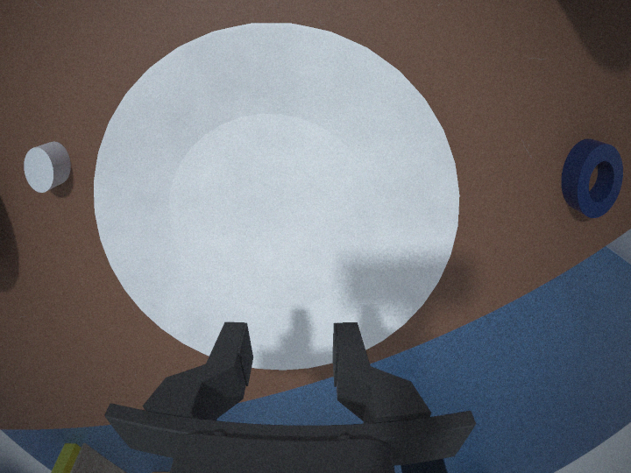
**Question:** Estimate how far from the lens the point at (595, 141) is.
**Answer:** About 16.5 cm

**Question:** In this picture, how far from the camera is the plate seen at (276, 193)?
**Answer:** About 18.7 cm

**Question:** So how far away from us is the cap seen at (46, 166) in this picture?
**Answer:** About 15.7 cm

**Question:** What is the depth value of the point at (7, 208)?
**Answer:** About 18.7 cm

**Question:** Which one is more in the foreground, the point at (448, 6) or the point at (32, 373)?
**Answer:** The point at (448, 6)

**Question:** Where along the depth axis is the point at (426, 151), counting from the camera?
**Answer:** About 16.6 cm

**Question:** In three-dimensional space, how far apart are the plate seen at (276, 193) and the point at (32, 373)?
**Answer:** About 40.9 cm

